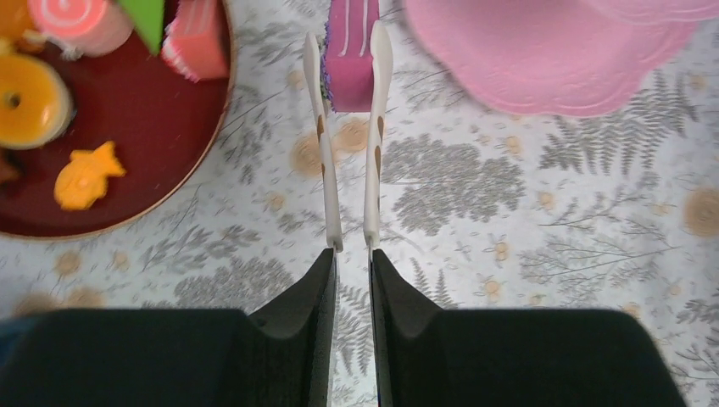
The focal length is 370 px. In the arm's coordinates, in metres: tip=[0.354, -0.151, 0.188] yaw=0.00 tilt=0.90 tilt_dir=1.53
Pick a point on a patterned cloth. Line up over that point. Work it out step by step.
Patterned cloth: pixel (550, 211)
Where the gripper would land: (348, 233)
Gap right in the picture ≈ 0.184 m
Gap up in the picture ≈ 0.019 m
Picture right, in the arm's axes = (cos(yaw), sin(yaw)) = (cos(0.00), sin(0.00)) = (1.000, 0.000)
Picture up, in the arm's axes = (-sin(yaw), cos(yaw)) = (0.000, 1.000)
Move = gap right × picture right + gap up × picture up = 0.184 × (1.000, 0.000) + 0.019 × (0.000, 1.000) = (0.184, 0.019) m
Target = tip + move = (0.354, -0.151) + (0.184, 0.019) = (0.538, -0.132) m
Distance to move = √(0.184² + 0.019²) = 0.185 m
Lined up to begin with (within 0.02 m)? 0.185 ≥ 0.02, so no
